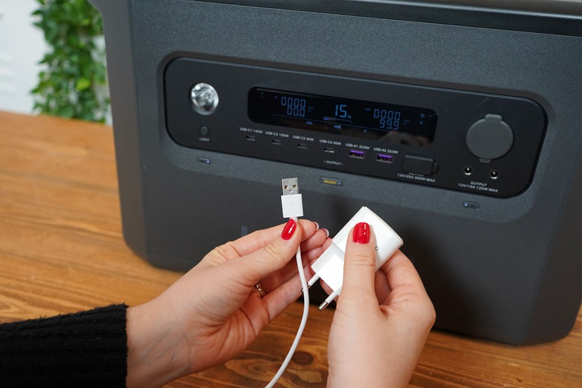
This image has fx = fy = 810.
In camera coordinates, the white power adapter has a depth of 60 cm.
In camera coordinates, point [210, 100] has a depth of 66 cm.
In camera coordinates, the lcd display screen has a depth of 63 cm.
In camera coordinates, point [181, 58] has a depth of 65 cm.
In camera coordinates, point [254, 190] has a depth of 67 cm.
